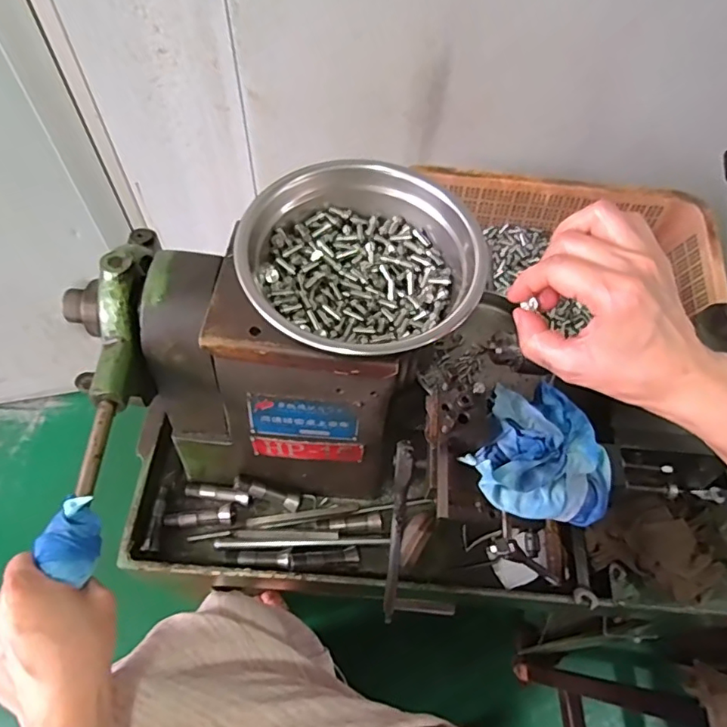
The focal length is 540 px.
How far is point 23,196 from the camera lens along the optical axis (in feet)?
3.374

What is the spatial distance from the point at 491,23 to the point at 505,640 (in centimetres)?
112.7

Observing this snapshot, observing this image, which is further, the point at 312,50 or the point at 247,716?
the point at 312,50

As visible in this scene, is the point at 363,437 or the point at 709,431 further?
the point at 363,437

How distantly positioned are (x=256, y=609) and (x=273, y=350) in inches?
9.13

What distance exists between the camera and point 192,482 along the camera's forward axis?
0.627m

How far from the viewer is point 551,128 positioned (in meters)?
0.819

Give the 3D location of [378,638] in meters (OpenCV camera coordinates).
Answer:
(0.034, 0.601, 1.154)

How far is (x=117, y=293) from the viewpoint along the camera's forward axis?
17.23 inches

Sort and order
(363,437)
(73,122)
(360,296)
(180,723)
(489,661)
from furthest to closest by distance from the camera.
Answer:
1. (489,661)
2. (73,122)
3. (363,437)
4. (360,296)
5. (180,723)

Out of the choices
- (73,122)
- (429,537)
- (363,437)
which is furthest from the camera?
(73,122)

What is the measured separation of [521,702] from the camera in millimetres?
1102

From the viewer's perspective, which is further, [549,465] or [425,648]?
[425,648]

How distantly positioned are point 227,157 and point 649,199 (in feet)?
2.006

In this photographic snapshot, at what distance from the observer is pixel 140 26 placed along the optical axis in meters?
0.691

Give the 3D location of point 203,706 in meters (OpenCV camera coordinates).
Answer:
(-0.102, 0.219, 0.339)

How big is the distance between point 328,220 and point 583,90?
1.749 feet

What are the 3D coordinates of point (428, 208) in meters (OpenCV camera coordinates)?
(0.050, -0.118, 0.422)

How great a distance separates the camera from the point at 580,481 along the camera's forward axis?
420 mm

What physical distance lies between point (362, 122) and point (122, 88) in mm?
329

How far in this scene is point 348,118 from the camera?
78.0cm

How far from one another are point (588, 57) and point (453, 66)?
0.172 meters

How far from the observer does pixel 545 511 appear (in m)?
0.412
